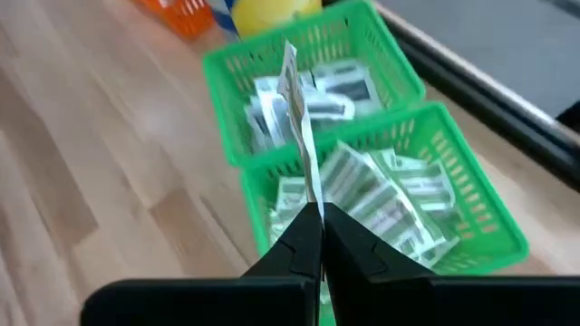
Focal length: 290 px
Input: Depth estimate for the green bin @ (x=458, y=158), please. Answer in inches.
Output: 7.8 inches from the camera.
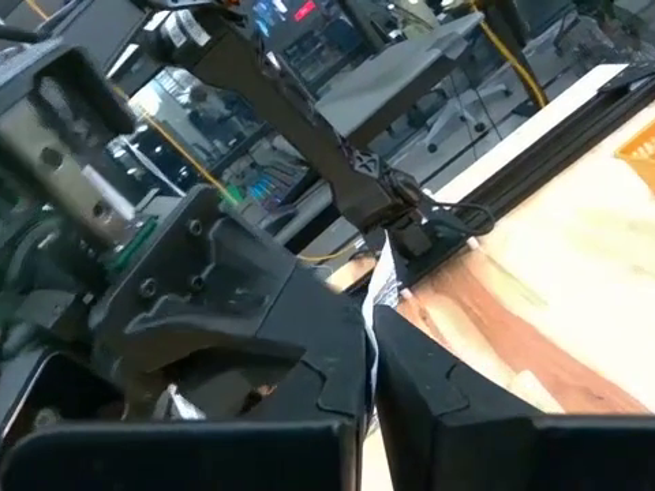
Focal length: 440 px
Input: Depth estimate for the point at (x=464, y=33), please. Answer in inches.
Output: 34.7 inches from the camera.
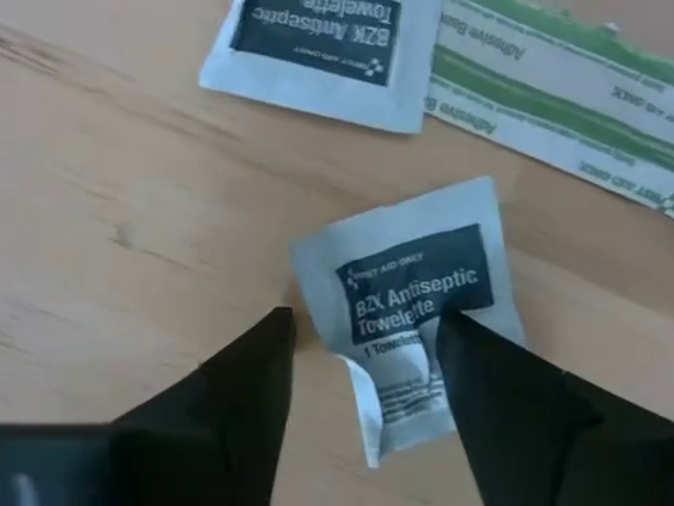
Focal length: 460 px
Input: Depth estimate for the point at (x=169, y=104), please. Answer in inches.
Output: 4.2 inches from the camera.
